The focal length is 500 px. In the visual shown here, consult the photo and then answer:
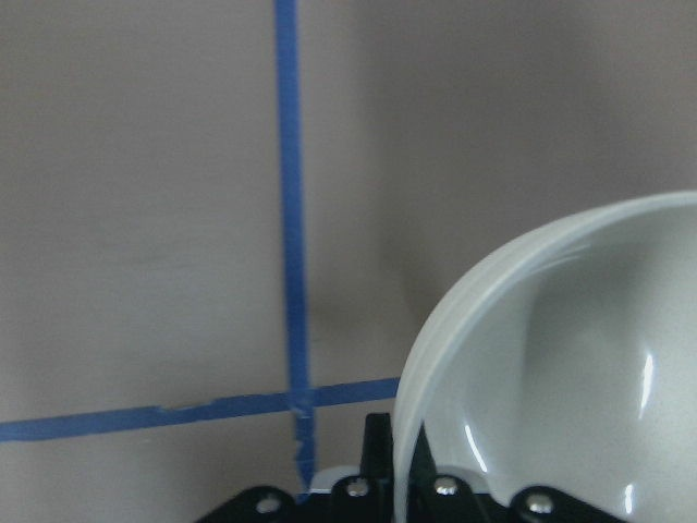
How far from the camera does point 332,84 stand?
0.231m

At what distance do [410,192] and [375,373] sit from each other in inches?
3.47

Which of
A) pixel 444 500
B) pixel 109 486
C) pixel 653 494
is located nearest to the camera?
pixel 444 500

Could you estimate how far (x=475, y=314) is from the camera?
0.201 metres

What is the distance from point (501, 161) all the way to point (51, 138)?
20.3cm

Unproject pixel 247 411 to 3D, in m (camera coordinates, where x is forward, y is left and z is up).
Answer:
(0.236, 0.048, -0.069)

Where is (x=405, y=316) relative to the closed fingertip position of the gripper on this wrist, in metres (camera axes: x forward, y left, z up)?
(0.083, -0.014, 0.032)

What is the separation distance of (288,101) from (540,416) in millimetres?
176

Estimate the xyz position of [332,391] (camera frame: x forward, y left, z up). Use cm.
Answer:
(24.1, 0.9, -6.1)

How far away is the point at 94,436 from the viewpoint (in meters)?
0.227

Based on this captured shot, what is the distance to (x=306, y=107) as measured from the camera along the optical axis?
23.0cm

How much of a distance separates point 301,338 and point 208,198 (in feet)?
0.252

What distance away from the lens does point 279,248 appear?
23.3cm

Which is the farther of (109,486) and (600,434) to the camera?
(109,486)

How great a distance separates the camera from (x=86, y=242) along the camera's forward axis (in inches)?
8.71

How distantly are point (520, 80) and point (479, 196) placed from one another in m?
0.059

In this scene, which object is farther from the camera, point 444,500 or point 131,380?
point 131,380

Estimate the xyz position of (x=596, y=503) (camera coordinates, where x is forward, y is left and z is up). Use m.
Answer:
(0.209, -0.102, -0.100)

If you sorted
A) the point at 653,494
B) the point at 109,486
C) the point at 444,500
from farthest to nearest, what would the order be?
the point at 109,486
the point at 653,494
the point at 444,500

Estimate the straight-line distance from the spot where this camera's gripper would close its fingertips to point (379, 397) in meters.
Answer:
0.084

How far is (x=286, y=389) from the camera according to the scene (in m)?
0.238

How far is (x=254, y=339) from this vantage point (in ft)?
0.769

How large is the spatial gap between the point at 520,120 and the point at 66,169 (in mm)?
208

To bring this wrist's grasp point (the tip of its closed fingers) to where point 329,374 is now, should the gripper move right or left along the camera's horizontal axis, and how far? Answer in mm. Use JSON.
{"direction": "left", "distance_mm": 23}

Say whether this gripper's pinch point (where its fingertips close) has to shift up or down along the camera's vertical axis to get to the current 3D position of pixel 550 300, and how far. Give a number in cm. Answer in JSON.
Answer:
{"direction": "up", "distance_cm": 4.1}

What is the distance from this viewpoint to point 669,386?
0.673ft
